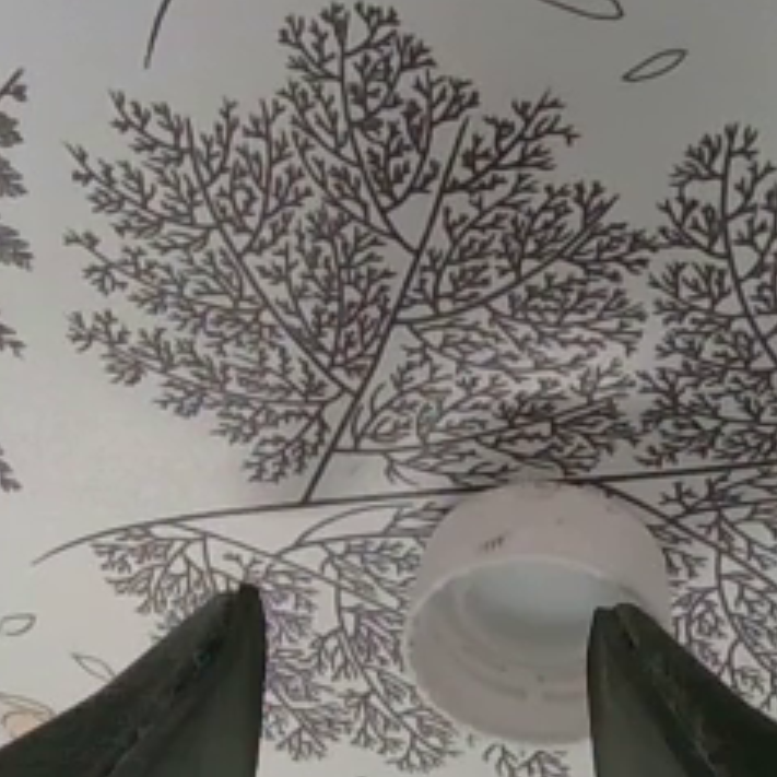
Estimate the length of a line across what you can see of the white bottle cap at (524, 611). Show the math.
Actual size ≈ 3.2 cm
Edge pixels: (449, 717), (607, 496)
Size in the image = √((607 - 449)² + (717 - 496)²) = 272 px
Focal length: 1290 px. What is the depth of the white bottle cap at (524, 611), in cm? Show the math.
Depth = focal length · actual size / size in the image = 1290 · 3.2 / 272 = 15.2 cm
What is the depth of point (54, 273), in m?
0.14
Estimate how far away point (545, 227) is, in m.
0.13
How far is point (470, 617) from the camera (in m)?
0.15
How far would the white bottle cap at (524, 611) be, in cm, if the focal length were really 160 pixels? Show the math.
Depth = focal length · actual size / size in the image = 160 · 3.2 / 272 = 1.9 cm
